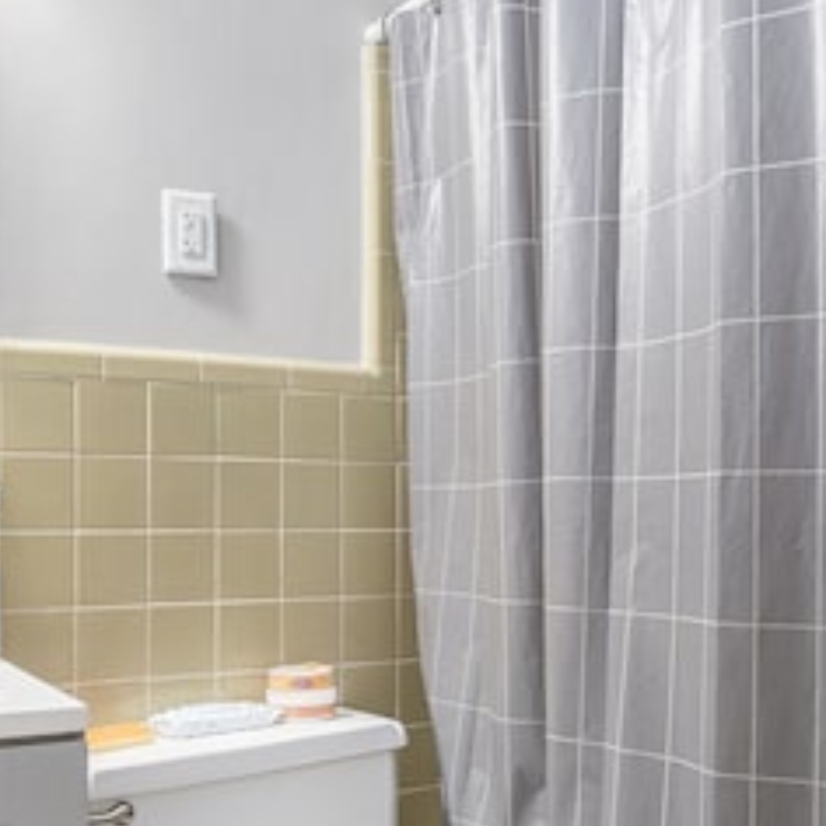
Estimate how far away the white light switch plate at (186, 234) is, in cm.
160.2
